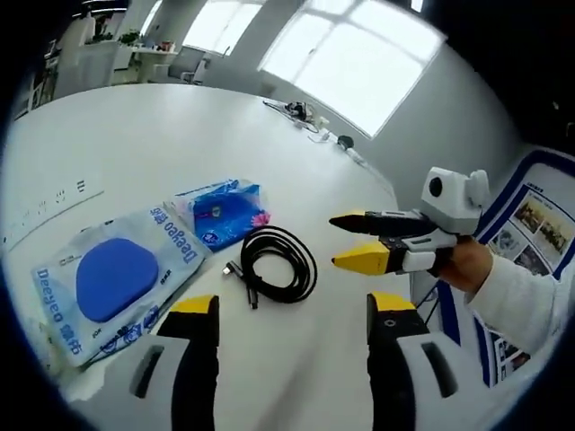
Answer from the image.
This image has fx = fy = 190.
### How far into the scene is pixel (262, 316), counting from the camera? Answer in a sentence.
I'd say 20 cm.

### Range to pixel (227, 234)? Tell me briefly.
Somewhere near 24 cm.

### For this photo, is pixel (385, 291) or pixel (355, 141) closer to the camera? Answer in a sentence.
Pixel (385, 291) is nearer the lens.

### How far back from the lens is pixel (391, 66)? Tell me briefly.
Maybe 135 cm.

### From the camera, how far is pixel (190, 179)? Tell me briefly.
Roughly 28 cm from the viewpoint.

### Could you estimate how far pixel (389, 131) is from the camera? Tell me briefly.
Roughly 165 cm from the viewpoint.

